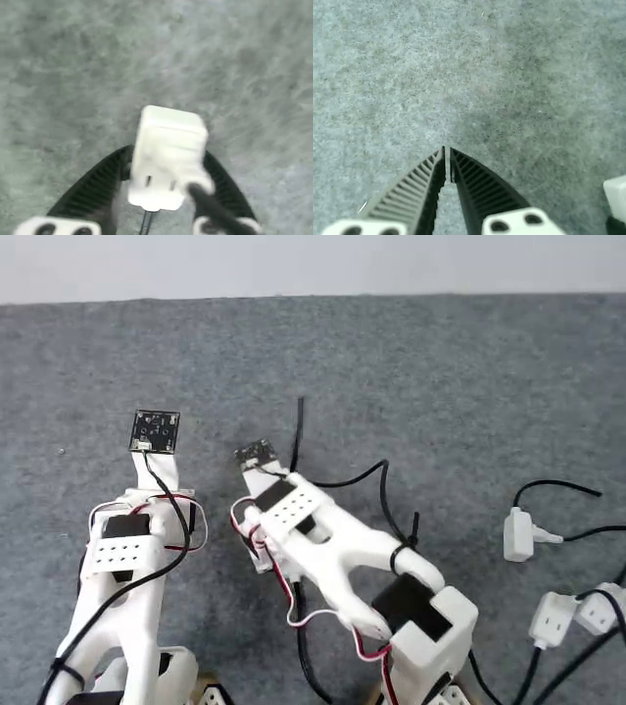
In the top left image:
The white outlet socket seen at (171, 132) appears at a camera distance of 9.2 centimetres.
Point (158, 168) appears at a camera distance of 9.7 centimetres.
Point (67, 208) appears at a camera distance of 8.1 centimetres.
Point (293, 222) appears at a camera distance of 14.4 centimetres.
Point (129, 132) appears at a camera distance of 11.6 centimetres.
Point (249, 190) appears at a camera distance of 13.2 centimetres.
